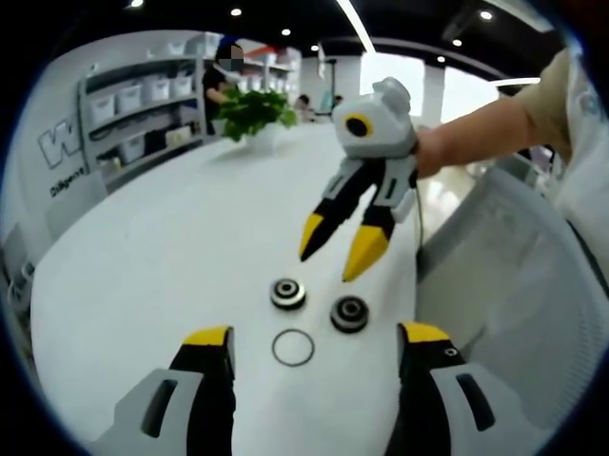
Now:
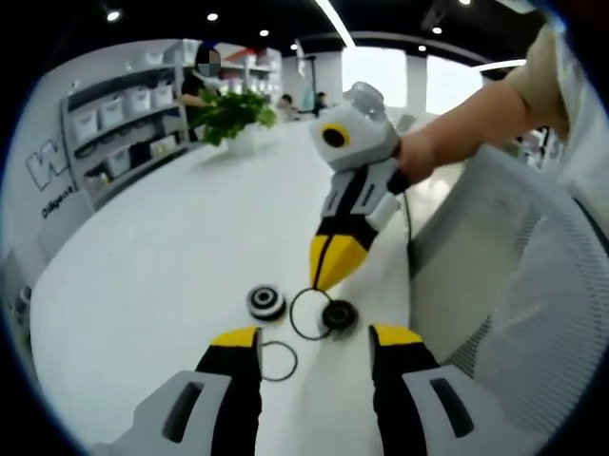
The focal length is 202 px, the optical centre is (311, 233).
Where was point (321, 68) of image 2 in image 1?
[340, 72]
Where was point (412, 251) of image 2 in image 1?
[420, 258]
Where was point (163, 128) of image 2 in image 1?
[179, 118]
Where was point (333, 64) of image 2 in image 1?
[352, 68]
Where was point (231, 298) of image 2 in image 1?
[252, 288]
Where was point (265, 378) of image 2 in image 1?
[281, 363]
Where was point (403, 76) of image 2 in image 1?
[421, 85]
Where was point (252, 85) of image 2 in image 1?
[271, 83]
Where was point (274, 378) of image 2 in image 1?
[291, 363]
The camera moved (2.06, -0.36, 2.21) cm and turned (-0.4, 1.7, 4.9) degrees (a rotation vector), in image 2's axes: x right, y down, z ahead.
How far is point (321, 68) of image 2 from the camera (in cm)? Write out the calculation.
In image 1: (340, 72)
Lens distortion: too large to triangulate
Estimated depth: about 374.6 cm
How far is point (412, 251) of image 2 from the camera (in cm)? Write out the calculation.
In image 1: (420, 258)
Lens distortion: too large to triangulate
Estimated depth: about 28.9 cm
